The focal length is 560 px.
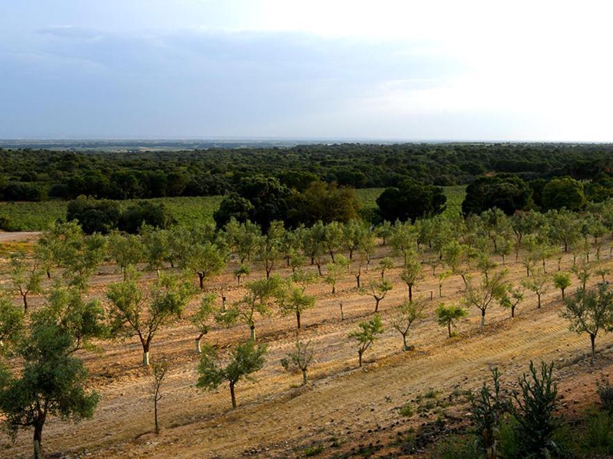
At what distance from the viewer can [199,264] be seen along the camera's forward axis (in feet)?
126

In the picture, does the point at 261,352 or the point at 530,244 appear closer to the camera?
the point at 261,352

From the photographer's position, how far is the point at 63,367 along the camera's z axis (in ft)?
53.1

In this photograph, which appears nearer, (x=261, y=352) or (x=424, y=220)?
(x=261, y=352)

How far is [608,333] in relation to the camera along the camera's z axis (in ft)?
86.6

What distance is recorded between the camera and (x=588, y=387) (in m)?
19.1

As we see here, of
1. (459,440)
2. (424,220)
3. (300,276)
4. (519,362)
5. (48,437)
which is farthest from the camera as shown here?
(424,220)

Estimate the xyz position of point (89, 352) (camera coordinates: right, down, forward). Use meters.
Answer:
(-10.45, 5.93, 27.47)

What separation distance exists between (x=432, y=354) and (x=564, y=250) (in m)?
32.5

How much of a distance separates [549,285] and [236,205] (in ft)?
116

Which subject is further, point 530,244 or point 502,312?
point 530,244

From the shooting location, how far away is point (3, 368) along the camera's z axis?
17.4 meters

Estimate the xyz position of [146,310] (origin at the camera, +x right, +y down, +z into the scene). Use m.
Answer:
(-9.69, 4.94, 34.29)

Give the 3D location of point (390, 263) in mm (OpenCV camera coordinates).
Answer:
(6021, 2454, 39788)

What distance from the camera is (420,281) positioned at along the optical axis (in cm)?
4148

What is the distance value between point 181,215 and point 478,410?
6828cm

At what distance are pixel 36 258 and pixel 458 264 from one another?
1229 inches

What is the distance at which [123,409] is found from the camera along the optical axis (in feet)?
69.3

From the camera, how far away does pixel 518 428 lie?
38.1ft

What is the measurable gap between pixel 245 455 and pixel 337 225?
3602 centimetres

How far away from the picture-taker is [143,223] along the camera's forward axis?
56.0m

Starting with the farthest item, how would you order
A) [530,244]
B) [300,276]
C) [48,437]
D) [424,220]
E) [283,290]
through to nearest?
1. [424,220]
2. [530,244]
3. [300,276]
4. [283,290]
5. [48,437]

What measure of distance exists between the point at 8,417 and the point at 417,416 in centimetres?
1235
